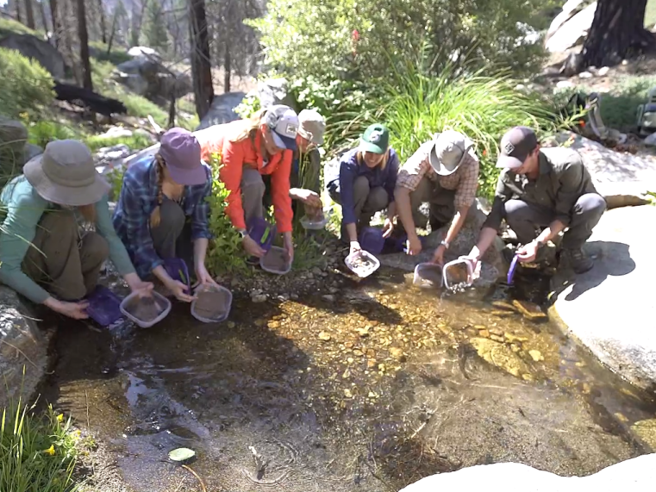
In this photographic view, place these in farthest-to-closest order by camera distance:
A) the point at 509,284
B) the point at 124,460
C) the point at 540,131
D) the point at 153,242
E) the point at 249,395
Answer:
the point at 540,131
the point at 509,284
the point at 153,242
the point at 249,395
the point at 124,460

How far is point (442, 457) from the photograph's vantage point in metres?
2.27

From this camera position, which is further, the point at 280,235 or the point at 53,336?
the point at 280,235

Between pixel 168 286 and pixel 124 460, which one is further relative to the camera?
pixel 168 286

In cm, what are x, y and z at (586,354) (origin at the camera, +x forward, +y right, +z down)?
(305, 142, 60)

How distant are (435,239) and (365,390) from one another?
69.9 inches

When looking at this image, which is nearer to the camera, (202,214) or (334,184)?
(202,214)

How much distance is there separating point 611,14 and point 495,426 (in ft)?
33.4

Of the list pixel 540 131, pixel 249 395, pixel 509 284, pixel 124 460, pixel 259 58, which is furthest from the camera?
pixel 259 58

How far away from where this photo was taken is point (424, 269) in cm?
368

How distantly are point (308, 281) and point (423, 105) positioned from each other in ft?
7.47

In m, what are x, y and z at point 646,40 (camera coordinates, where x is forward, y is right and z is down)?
(10.29, 5.93, -3.82)

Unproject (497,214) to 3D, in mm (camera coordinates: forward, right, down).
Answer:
(3754, 1143, -215)

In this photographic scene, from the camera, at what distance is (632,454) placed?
232 cm

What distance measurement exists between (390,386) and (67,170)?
5.78ft

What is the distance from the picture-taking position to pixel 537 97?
583 centimetres

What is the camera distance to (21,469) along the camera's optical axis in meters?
1.84

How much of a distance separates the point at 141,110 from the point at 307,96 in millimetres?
11886

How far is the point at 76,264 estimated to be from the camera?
9.10ft

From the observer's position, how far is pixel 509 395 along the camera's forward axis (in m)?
2.68

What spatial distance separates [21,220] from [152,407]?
1.00 meters

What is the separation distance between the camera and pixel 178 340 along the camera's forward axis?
9.65 ft

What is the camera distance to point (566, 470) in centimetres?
223
